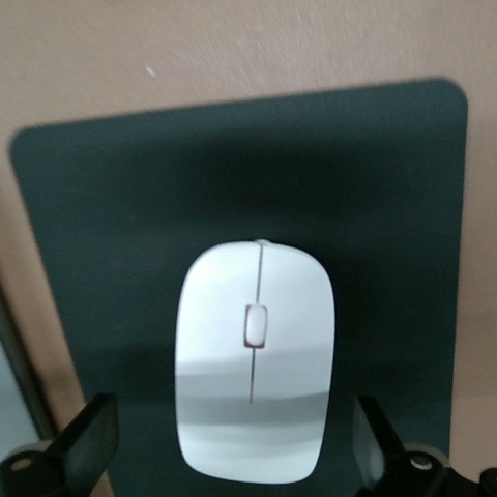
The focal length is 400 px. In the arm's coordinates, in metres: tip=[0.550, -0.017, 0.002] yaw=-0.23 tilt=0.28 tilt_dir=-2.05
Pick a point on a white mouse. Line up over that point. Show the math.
White mouse: at (256, 362)
Spot straight below the gripper: (236, 404)
Offset right in the picture ≈ 0.009 m
Offset up in the picture ≈ 0.024 m
Picture right, in the arm's axes = (cos(yaw), sin(yaw)) = (cos(-0.23), sin(-0.23)) = (0.974, -0.228)
Picture up, in the arm's axes = (-sin(yaw), cos(yaw)) = (0.228, 0.974)
Move = offset right · picture right + offset up · picture up = 0.009 · (0.974, -0.228) + 0.024 · (0.228, 0.974) = (0.014, 0.021) m
Goal = tip + move = (0.550, -0.017) + (0.014, 0.021) = (0.564, 0.004) m
Length of the move = √(0.014² + 0.021²) = 0.025 m
Lined up to begin with (within 0.02 m)? 0.025 ≥ 0.02, so no
